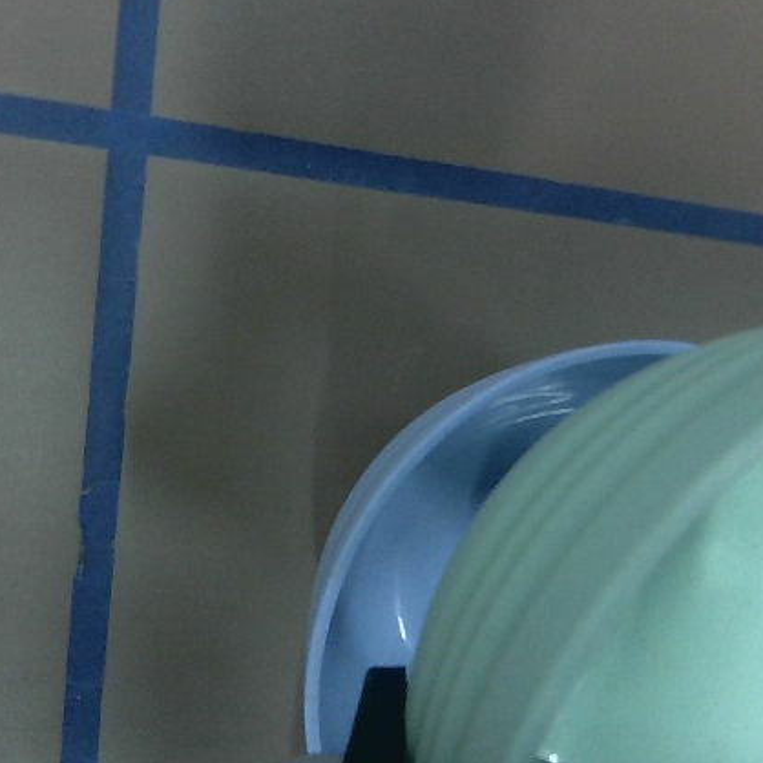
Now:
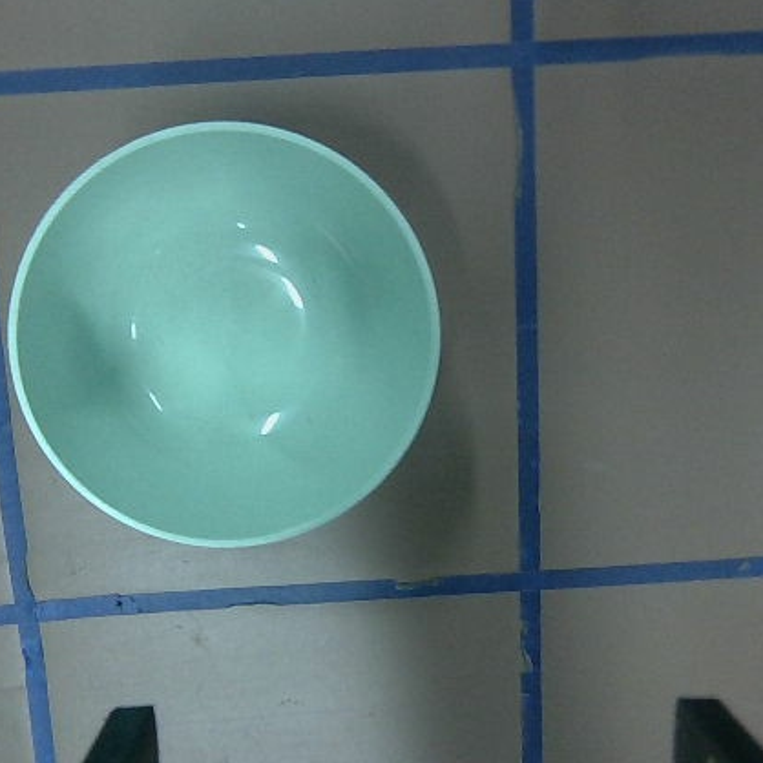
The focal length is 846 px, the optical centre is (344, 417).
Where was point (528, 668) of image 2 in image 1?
out of view
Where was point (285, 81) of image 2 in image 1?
[613, 229]
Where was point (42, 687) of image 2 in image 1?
out of view
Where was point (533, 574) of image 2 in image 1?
out of view
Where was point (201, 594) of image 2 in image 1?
out of view
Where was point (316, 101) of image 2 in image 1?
[646, 264]
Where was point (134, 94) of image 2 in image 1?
[405, 203]
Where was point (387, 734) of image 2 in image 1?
out of view
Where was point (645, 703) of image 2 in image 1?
out of view
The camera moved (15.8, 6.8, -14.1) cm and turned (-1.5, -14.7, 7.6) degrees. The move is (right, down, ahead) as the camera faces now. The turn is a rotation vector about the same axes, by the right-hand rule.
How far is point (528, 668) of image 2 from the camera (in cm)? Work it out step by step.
In image 1: out of view, so can't triangulate
Depth ≈ 41.1 cm
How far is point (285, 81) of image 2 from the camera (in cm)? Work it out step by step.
In image 1: (613, 229)
Lens distortion: small
Without the rotation = (613, 229) rotated by (1.5, 14.7, -7.6) degrees = (848, 127)
Shift in x = 848 − 285 = 563 px
Pixels from centre = 848 − 344 = 504 px
Depth = (focal length × move right − pixels from centre × move ahead) ÷ shift = (846 × 15.8 − 504 × (-14.1)) ÷ 563 = (13366.8 − (-7106.4)) ÷ 563 = 20473.2 ÷ 563 = 36.4 cm
